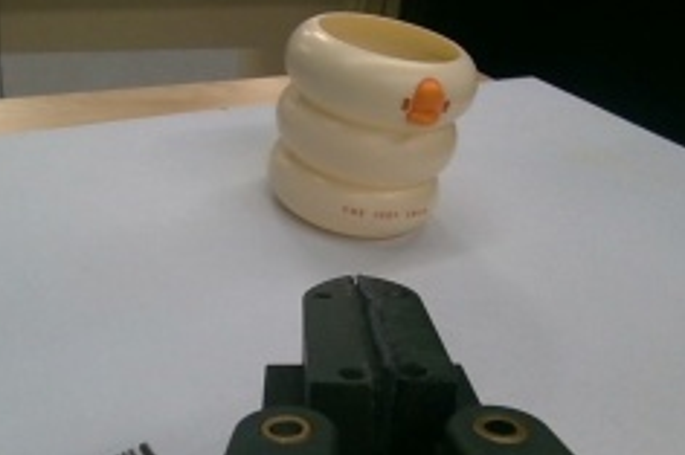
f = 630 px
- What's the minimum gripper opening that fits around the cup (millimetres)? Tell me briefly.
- About 97 millimeters, judging by the image.
